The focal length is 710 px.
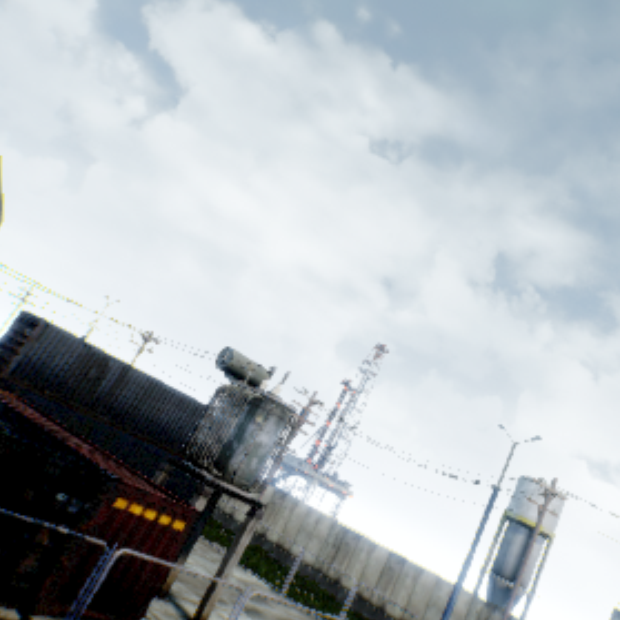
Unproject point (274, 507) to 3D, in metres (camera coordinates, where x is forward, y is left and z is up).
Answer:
(50.38, 1.66, -12.67)

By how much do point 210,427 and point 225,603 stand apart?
8171mm

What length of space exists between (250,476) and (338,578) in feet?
78.6

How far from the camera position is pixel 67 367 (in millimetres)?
37647

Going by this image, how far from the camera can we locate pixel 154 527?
19.2 meters

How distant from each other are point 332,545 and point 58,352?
19.9m

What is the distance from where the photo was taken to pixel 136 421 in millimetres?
40389

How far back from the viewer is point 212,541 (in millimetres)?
43718

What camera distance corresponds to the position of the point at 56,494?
17576 millimetres

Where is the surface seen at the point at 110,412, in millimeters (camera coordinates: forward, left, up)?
(39406, 9385, -4778)

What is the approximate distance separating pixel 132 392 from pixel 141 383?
1.93ft

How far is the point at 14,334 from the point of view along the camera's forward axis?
124ft

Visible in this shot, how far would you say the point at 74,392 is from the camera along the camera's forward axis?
3812cm

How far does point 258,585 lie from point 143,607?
668 inches

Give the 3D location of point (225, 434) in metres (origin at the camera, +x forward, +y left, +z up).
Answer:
(23.76, 2.30, -3.69)

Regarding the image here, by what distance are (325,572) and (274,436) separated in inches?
974

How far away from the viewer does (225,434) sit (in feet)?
78.0

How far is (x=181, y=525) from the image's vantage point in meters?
19.7
